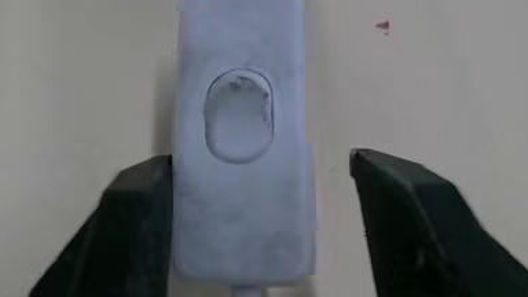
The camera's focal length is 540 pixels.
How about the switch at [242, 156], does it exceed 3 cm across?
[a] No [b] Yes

a

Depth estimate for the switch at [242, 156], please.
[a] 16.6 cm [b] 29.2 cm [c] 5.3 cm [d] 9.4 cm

d

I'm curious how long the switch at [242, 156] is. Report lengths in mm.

17 mm.

